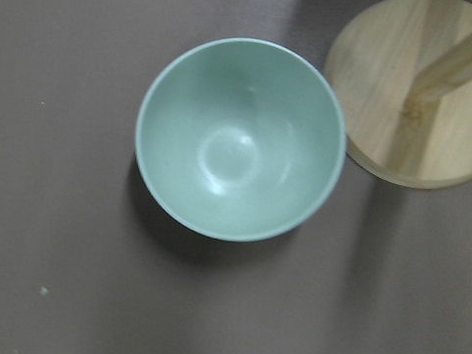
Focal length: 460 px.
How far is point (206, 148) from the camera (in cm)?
34.1
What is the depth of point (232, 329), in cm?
33.2
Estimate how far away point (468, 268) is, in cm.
32.9
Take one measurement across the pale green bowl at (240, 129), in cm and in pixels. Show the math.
Physical span ≈ 13.4 cm
Opposite edges: (135, 139), (345, 139)
Span in pixels = 345 − 135 = 210 px
